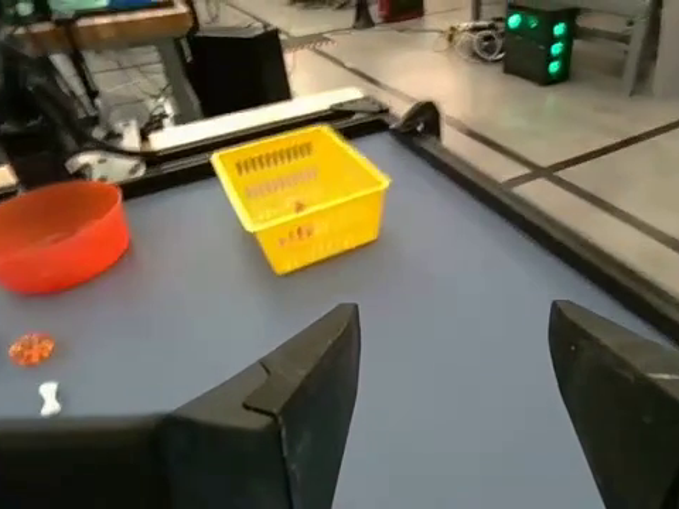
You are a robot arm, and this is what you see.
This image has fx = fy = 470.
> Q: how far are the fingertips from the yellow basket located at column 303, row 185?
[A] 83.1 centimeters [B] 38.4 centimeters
B
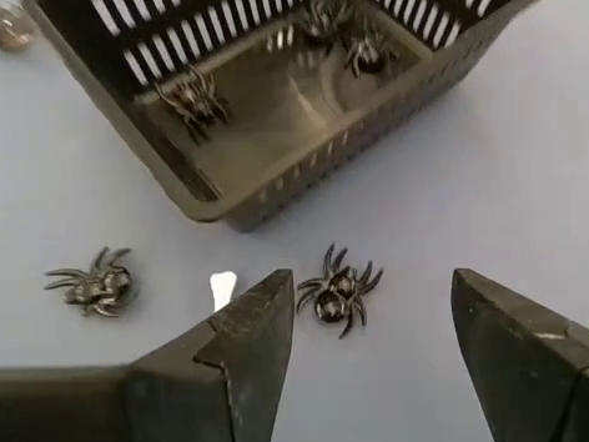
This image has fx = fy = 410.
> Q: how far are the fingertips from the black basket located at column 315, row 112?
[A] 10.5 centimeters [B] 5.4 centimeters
A
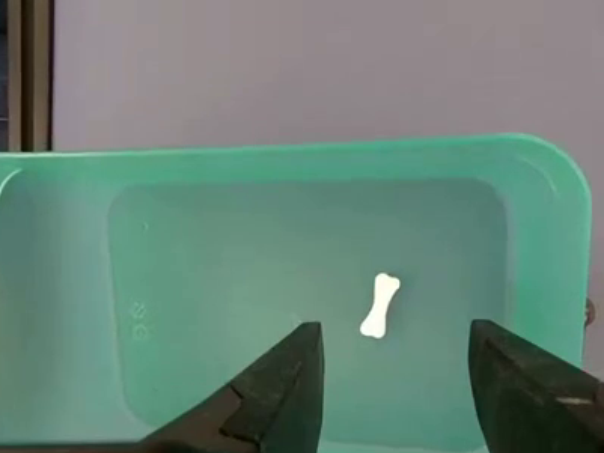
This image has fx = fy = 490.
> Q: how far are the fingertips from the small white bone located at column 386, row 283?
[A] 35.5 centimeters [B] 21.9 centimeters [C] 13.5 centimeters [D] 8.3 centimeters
D
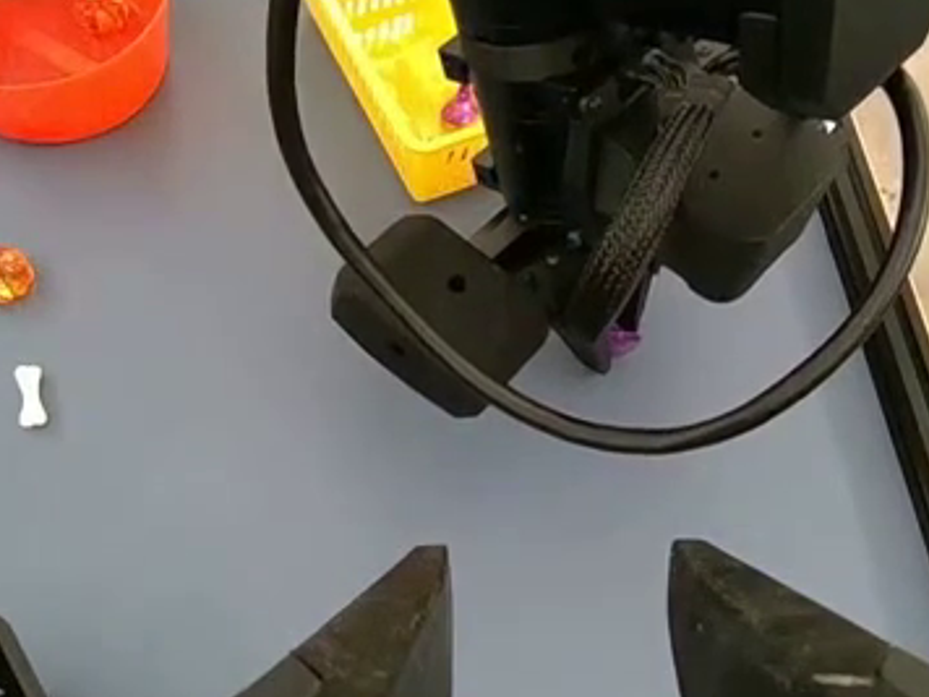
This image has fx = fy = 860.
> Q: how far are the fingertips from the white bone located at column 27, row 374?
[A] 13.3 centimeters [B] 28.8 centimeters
B
